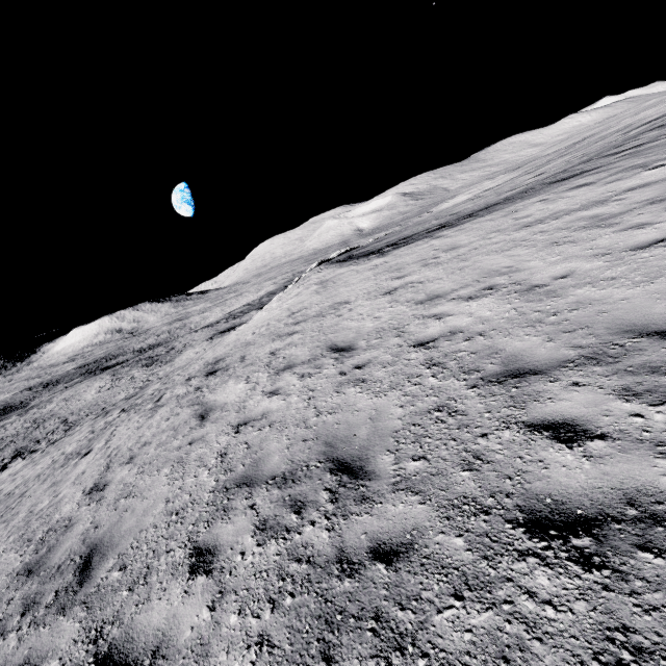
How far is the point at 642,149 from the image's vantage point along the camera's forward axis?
11.6 m

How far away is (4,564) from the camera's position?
6.16 metres

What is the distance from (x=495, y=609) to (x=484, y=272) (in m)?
7.27

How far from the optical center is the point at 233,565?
11.5ft

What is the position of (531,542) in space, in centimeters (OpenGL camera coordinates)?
(146, -154, -245)

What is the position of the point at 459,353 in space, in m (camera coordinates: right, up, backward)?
(2.07, -0.33, -5.45)

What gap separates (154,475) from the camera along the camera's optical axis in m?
6.75

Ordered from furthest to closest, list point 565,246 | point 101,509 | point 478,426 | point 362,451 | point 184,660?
point 565,246 > point 101,509 > point 362,451 > point 478,426 > point 184,660

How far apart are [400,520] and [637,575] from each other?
65.7 inches

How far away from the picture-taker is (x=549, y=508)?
262 centimetres

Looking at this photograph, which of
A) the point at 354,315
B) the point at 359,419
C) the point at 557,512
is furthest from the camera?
the point at 354,315

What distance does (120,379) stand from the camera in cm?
5066

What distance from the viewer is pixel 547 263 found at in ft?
22.7

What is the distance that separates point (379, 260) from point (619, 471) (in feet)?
42.1

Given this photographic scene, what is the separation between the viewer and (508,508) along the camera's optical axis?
2.78 meters

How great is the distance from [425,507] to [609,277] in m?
4.99

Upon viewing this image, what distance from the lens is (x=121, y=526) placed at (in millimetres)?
5457

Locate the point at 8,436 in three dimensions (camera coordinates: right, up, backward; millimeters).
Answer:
(-43014, -13740, -44188)

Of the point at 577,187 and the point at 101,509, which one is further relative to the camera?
the point at 577,187

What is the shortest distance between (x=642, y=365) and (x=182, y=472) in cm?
701

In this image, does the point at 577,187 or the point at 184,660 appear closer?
the point at 184,660

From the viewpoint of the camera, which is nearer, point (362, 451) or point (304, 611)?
point (304, 611)

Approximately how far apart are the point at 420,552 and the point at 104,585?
13.6 feet
